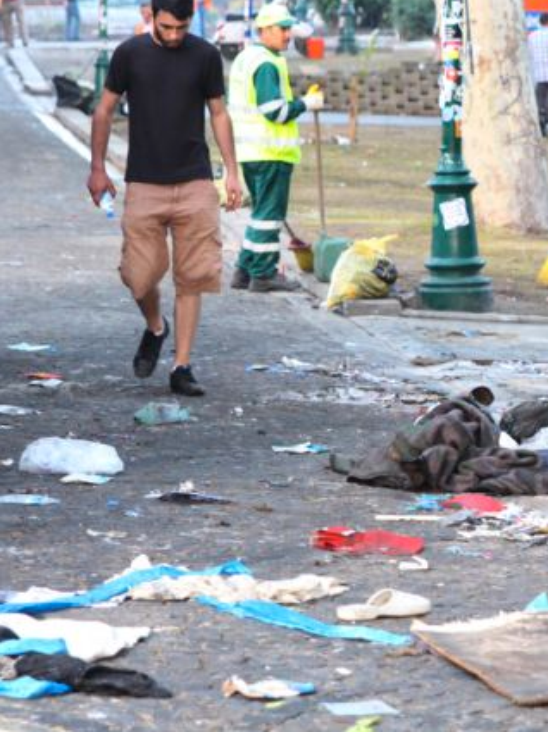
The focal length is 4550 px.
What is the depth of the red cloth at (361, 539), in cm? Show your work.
Opposite edges: (311, 537), (424, 546)
Actual span: about 36.9 cm
Span in pixels = sqrt((424 - 311)^2 + (546 - 537)^2) = 113 px
Distance from the camera = focal length * actual span / span in pixels = 4550 * 36.9 / 113 = 1485.8 cm
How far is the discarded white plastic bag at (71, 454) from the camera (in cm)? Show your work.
Opposite edges: (19, 457), (124, 465)
Actual span: about 40.1 cm
Span in pixels = sqrt((124 - 19)^2 + (465 - 457)^2) = 105 px
Distance from the camera = focal length * actual span / span in pixels = 4550 * 40.1 / 105 = 1737.7 cm
